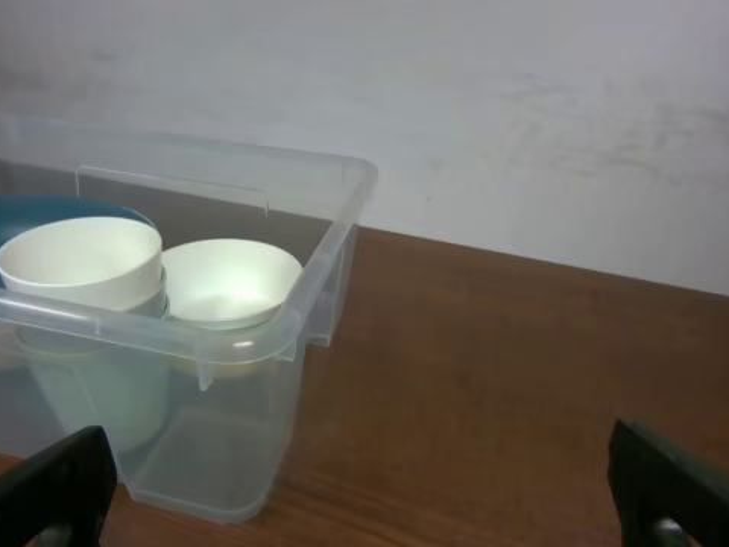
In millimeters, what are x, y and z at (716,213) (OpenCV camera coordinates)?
(374, -64, 530)

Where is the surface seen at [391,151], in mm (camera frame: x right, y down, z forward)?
(32, -147, 594)

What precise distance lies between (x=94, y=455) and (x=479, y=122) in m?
0.537

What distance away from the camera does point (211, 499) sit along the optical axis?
0.266 meters

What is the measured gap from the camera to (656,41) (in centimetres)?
47.7

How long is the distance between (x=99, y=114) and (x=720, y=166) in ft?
2.489

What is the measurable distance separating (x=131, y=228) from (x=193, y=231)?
207 millimetres

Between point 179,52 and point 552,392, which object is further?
point 179,52

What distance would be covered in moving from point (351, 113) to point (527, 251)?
270mm

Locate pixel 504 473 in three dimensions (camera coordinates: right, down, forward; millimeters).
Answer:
(89, 127, 315)

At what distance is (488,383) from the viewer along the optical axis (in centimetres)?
39.1

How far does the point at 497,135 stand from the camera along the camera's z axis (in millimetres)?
554

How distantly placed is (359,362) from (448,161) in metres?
0.292

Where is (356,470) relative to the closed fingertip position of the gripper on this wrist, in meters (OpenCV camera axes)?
(-0.002, 0.087, 0.210)

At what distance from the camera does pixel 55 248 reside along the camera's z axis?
0.851 ft

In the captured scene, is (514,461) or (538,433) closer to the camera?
(514,461)

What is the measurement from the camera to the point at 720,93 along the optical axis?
48.2 cm

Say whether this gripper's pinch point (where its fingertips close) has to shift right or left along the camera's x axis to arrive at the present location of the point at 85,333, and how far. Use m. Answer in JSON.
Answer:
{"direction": "left", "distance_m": 0.111}

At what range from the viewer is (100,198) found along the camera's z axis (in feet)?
1.574

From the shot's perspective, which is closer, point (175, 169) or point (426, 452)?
point (426, 452)

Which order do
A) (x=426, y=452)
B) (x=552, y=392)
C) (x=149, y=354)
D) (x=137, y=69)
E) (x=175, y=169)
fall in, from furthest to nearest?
(x=137, y=69) → (x=175, y=169) → (x=552, y=392) → (x=426, y=452) → (x=149, y=354)

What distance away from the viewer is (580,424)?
1.183 feet

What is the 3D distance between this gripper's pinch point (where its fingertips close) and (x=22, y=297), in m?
0.180

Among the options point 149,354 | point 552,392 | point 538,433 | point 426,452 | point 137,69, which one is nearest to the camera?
point 149,354

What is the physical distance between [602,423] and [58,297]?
35.9 cm

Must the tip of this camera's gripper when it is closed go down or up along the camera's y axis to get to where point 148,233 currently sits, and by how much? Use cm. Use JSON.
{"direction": "up", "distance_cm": 5.7}

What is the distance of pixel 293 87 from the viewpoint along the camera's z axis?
1.938ft
